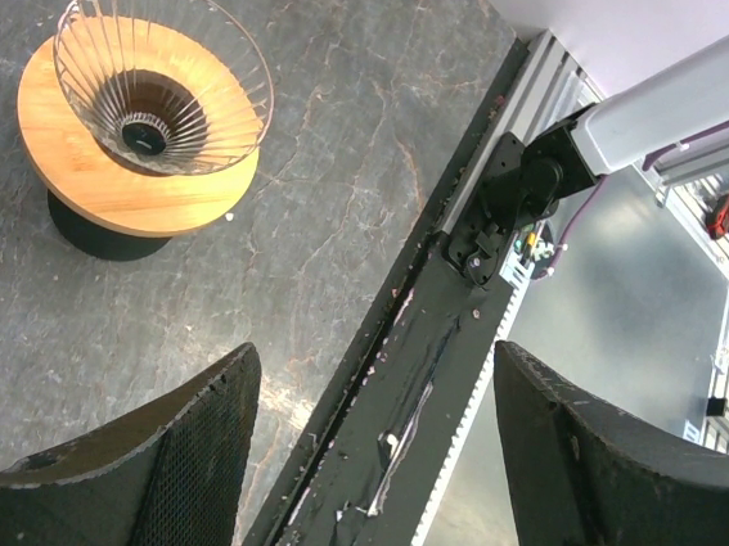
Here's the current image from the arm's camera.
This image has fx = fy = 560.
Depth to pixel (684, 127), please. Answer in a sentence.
I'd estimate 41.9 centimeters.

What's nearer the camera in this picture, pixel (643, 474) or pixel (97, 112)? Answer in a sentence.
Pixel (643, 474) is closer to the camera.

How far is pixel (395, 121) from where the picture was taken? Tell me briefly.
58.3 centimeters.

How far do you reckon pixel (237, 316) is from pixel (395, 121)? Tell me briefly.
~27.0 centimeters

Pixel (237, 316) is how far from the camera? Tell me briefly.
Around 45.2 centimeters.

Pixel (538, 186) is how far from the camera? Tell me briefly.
About 52.4 centimeters from the camera.

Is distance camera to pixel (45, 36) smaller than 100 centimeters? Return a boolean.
True

